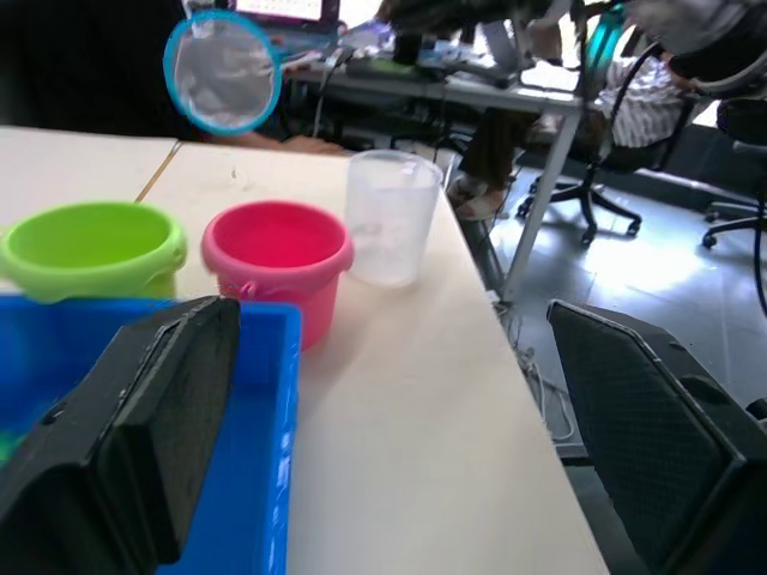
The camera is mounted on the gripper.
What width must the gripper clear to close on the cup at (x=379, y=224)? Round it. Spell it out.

eight centimetres

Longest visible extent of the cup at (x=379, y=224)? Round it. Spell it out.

fourteen centimetres

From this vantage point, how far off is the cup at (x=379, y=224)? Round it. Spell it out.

forty-three centimetres

